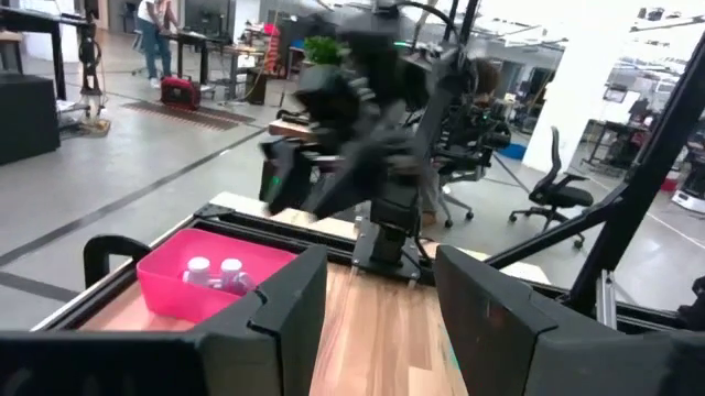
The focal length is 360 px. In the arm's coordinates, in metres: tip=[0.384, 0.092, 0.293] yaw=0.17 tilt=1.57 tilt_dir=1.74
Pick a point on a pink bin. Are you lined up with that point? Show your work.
Pink bin: pixel (165, 288)
Where the gripper would land if lowered straight down: below the image
Offset right in the image ≈ -0.211 m
Offset up in the image ≈ 0.288 m
Image right, in the arm's axes = (cos(yaw), sin(yaw)) = (cos(0.17), sin(0.17)) = (0.986, 0.169)
Image up, in the arm's axes = (-sin(yaw), cos(yaw)) = (-0.169, 0.986)
Move = offset right × image right + offset up × image up = -0.211 × (0.986, 0.169) + 0.288 × (-0.169, 0.986) = (-0.257, 0.248) m
New position = tip + move = (0.384, 0.092) + (-0.257, 0.248) = (0.127, 0.340) m
Distance to move = √((-0.257)² + 0.248²) = 0.357 m
Lined up (within 0.02 m)? 0.357 ≥ 0.02, so no
